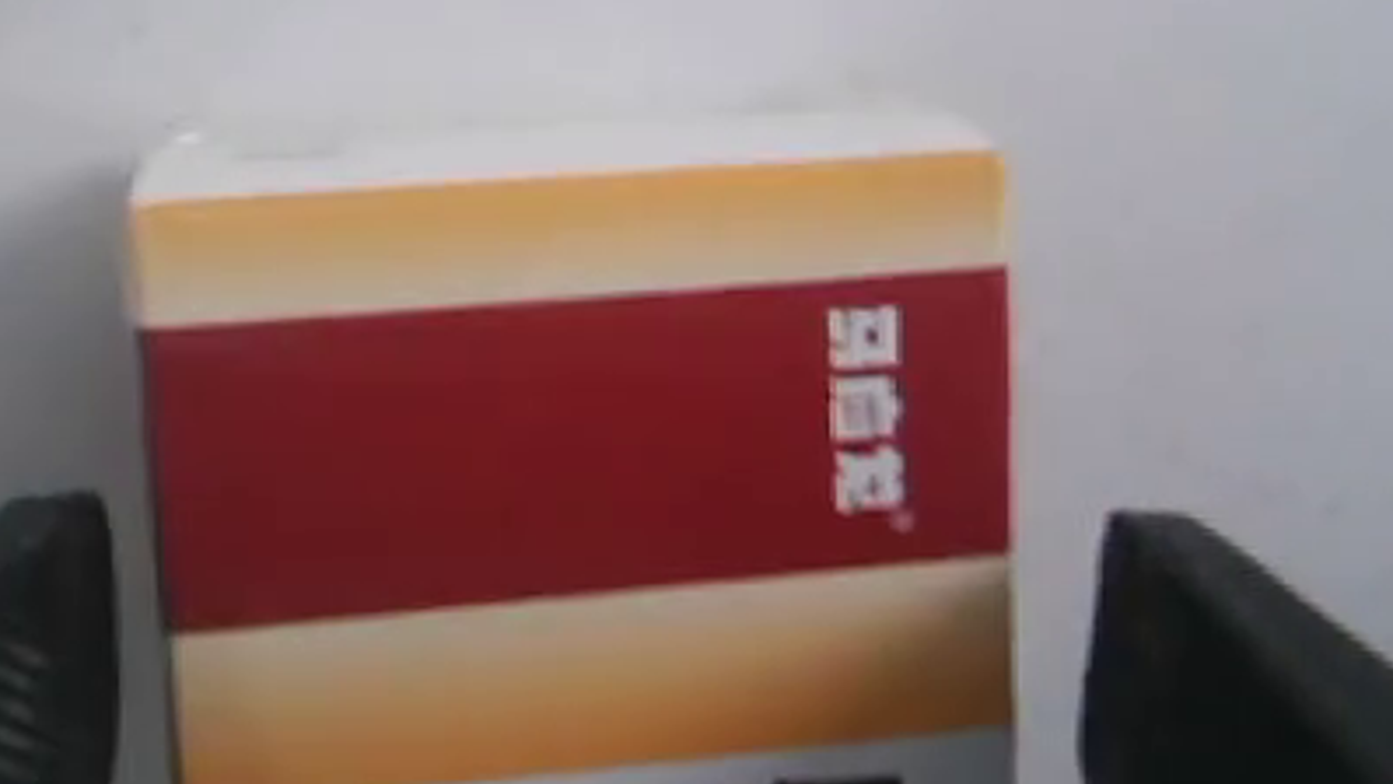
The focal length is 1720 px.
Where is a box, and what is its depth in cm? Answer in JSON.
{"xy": [586, 442], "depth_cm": 11.5}
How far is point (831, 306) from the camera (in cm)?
11.6
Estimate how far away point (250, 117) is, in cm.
14.2
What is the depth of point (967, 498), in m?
0.12
